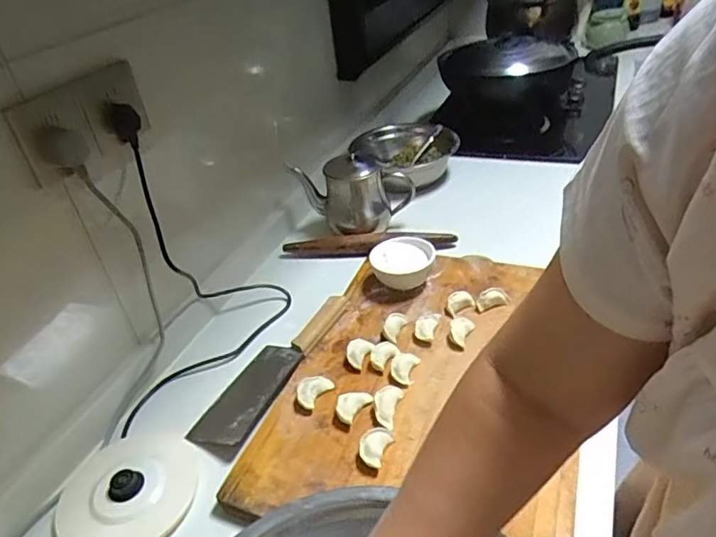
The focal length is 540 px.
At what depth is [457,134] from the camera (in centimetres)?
123.3

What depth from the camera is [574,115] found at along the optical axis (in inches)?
61.61

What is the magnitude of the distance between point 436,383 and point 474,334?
4.25 inches

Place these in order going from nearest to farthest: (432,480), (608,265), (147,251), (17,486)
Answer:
(608,265)
(432,480)
(17,486)
(147,251)

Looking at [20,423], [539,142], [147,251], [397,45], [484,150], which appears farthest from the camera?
[397,45]

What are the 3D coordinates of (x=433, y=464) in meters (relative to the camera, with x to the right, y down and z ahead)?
(0.052, 0.135, 0.374)

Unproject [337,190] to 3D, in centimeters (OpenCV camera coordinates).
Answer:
(-3.7, -14.0, 98.0)

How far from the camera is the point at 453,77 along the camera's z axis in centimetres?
124.0

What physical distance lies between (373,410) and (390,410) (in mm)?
21

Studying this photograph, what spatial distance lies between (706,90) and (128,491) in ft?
2.100

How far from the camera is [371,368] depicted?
0.722 m

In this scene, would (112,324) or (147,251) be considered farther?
(147,251)

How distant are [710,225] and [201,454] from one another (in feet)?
1.977

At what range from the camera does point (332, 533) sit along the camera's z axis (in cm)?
49.8

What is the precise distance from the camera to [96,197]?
67.2cm

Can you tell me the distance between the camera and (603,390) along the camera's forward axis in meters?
0.336

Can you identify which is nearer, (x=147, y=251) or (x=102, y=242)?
(x=102, y=242)

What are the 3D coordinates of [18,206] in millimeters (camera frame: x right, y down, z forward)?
(-457, -84, 731)

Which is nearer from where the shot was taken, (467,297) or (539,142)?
(467,297)

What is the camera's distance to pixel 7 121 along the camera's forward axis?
0.578m

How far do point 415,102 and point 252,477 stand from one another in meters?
1.572

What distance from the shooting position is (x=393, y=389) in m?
0.669

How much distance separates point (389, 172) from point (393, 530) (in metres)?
0.734
